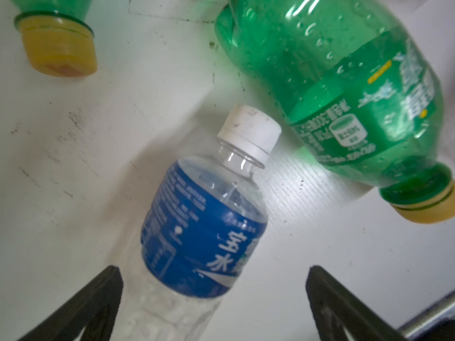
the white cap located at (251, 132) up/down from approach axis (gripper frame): Up by 6.1 centimetres
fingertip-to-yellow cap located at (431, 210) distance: 12.5 centimetres
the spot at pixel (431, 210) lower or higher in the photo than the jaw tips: Higher
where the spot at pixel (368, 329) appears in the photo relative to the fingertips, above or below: Below
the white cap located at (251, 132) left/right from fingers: Right by 1.9 centimetres
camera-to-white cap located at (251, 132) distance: 9.4 centimetres
